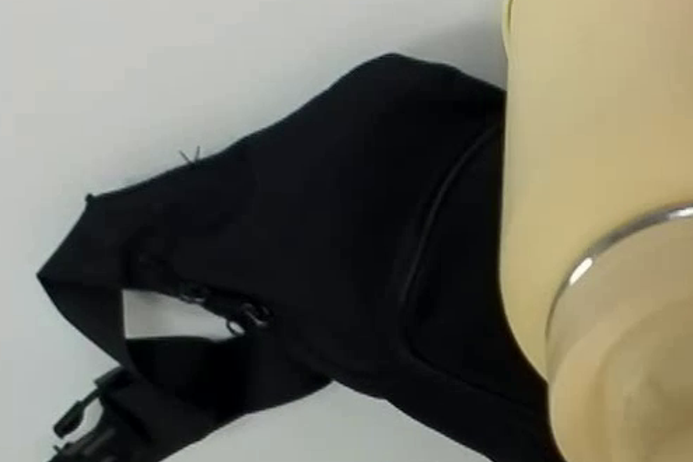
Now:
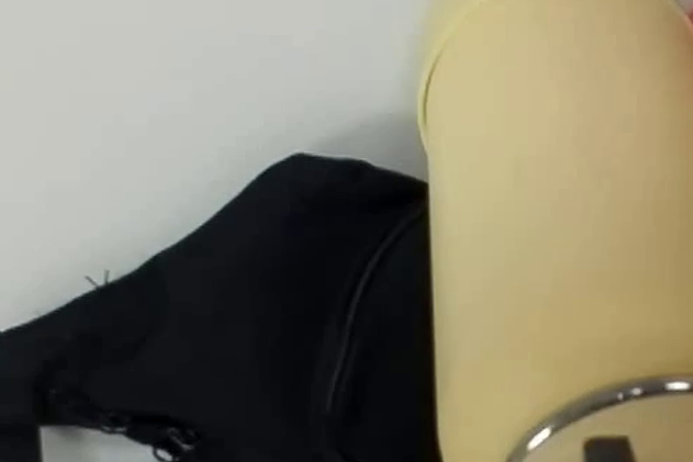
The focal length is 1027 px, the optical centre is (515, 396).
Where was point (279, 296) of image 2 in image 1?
[362, 192]
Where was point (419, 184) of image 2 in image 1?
[503, 96]
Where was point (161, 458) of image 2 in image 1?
[232, 330]
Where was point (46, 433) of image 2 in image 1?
[129, 296]
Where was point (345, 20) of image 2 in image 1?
out of view
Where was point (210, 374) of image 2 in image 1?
[290, 259]
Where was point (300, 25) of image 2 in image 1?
out of view
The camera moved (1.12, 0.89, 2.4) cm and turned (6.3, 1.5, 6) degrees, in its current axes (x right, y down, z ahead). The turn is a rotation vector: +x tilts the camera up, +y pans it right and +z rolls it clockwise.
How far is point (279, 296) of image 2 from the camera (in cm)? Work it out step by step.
Match in image 1: (362, 192)
Lens distortion: small
Without the rotation = (362, 192) rotated by (-6.3, -1.5, -6) degrees = (322, 325)
Shift in x = 322 − 279 = 43 px
Pixels from centre = 322 − 515 = -193 px
Depth = (focal length × move right − pixels from centre × move ahead) / shift = (1027 × 1.12 − (-193) × 2.4) / 43 = (1150.24 − (-463.2)) / 43 = 1613.44 / 43 = 37.5 cm
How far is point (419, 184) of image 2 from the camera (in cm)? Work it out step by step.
Match in image 1: (503, 96)
Lens distortion: small
Without the rotation = (503, 96) rotated by (-6.3, -1.5, -6) degrees = (452, 219)
Shift in y = 219 − 184 = 35 px
Pixels from centre = 219 − 396 = -177 px
Depth = (focal length × move down − pixels from centre × move ahead) / shift = (1027 × 0.89 − (-177) × 2.4) / 35 = (914.03 − (-424.8)) / 35 = 1338.83 / 35 = 38.3 cm
